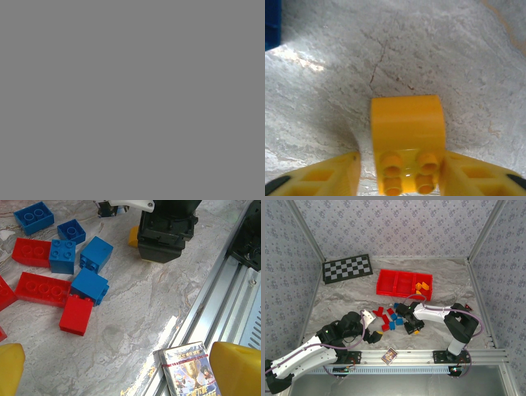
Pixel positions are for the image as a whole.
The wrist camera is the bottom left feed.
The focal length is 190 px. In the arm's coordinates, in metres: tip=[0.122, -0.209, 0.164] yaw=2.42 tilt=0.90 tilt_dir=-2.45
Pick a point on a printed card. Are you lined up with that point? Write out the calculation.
Printed card: pixel (187, 371)
Where the gripper would land if lowered vertically: (92, 363)
Gap right in the picture ≈ 0.116 m
Gap up in the picture ≈ -0.010 m
Picture right, in the arm's axes = (cos(yaw), sin(yaw)) = (cos(2.42), sin(2.42)) = (-0.751, 0.661)
Picture up, in the arm's axes = (-sin(yaw), cos(yaw)) = (-0.661, -0.751)
Move = gap right × picture right + gap up × picture up = 0.116 × (-0.751, 0.661) + (-0.010) × (-0.661, -0.751) = (-0.081, 0.084) m
Target = tip + move = (0.122, -0.209) + (-0.081, 0.084) = (0.041, -0.125) m
Distance to move = √((-0.081)² + 0.084²) = 0.117 m
Lined up (within 0.02 m)? 0.117 ≥ 0.02, so no
